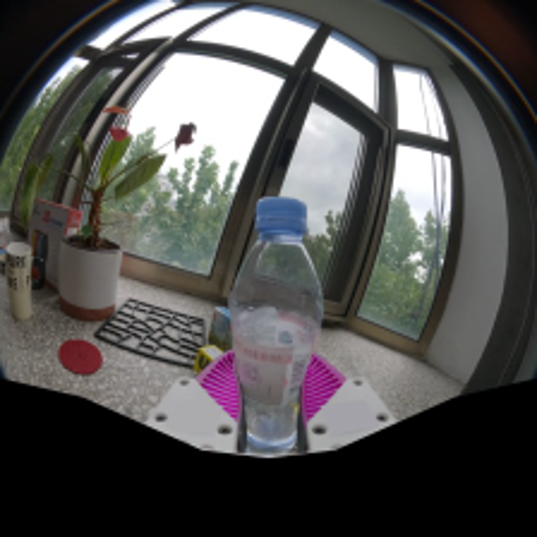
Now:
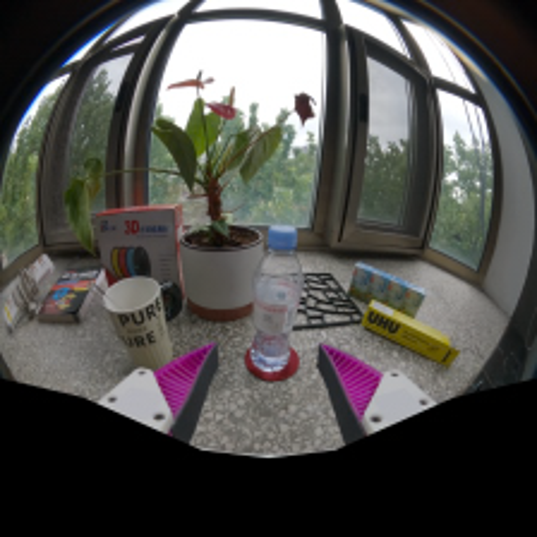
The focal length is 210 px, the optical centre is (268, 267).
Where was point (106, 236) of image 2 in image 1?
[34, 218]
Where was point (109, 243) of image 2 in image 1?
[33, 224]
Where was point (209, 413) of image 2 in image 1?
[22, 357]
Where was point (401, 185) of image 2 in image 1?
[325, 245]
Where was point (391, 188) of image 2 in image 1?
[312, 247]
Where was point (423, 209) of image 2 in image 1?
[349, 273]
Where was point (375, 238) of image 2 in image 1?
hidden
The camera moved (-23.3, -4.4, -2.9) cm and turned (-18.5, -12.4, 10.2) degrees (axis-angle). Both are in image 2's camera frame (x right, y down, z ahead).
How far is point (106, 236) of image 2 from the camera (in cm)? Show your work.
In image 1: (34, 218)
Lens distortion: too large to triangulate
Depth ≈ 35.3 cm
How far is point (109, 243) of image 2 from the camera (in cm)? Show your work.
In image 1: (33, 224)
Lens distortion: too large to triangulate
Depth ≈ 36.1 cm
